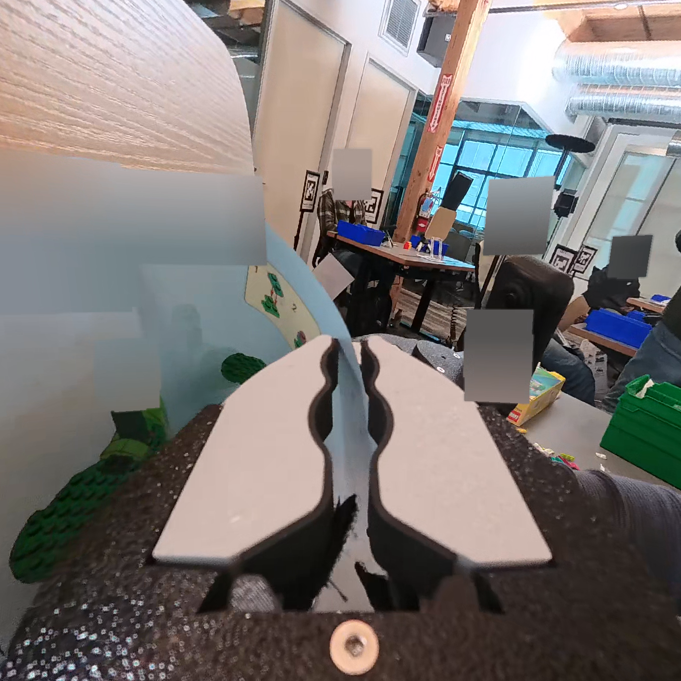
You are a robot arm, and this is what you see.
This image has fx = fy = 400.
What's the camera depth reading for the light-blue instruction booklet at pixel (2, 383)?

~99 millimeters

What's the camera depth reading for point (11, 518)?

~101 millimeters

What's the camera depth reading for point (319, 246)?

~3586 millimeters

What's the camera depth reading for point (150, 507)?

~70 millimeters

What's the camera depth reading for the wooden board at pixel (28, 47)?

~126 millimeters

